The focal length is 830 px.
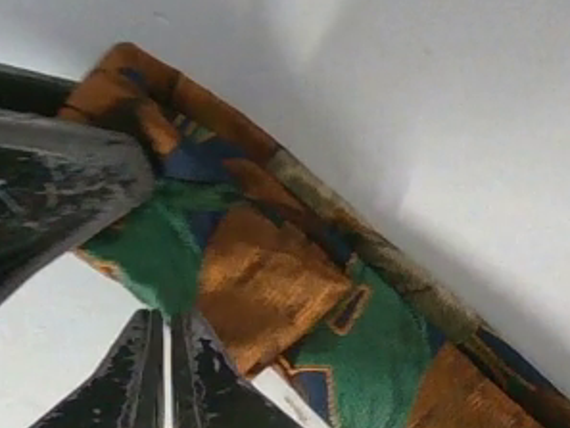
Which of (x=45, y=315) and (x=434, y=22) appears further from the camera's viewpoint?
(x=45, y=315)

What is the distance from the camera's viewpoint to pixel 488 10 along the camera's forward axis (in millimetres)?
154

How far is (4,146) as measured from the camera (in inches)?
5.18

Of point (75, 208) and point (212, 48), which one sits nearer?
point (75, 208)

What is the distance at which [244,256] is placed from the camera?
15.7cm

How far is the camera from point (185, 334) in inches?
4.89

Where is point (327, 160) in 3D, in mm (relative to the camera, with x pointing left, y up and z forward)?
(-8, 11, 169)

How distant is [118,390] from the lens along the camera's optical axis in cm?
9.9

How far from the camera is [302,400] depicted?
172mm

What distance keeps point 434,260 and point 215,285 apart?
43mm

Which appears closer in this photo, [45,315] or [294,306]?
[294,306]

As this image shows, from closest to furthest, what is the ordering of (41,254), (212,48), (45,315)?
(41,254)
(212,48)
(45,315)

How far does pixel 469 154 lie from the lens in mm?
161

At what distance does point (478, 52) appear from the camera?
15.6 cm

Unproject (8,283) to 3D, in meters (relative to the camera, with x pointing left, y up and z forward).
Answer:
(0.050, -0.012, 0.144)

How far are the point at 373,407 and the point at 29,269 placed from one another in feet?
0.233

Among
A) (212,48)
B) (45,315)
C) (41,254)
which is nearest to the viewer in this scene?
(41,254)

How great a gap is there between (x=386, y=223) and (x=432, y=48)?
0.035 metres

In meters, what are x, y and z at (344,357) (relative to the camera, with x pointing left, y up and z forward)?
(-0.011, -0.028, 0.164)

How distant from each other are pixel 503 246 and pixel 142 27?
0.086 meters

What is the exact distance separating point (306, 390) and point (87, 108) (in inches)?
2.82

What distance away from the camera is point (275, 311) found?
16.0 centimetres
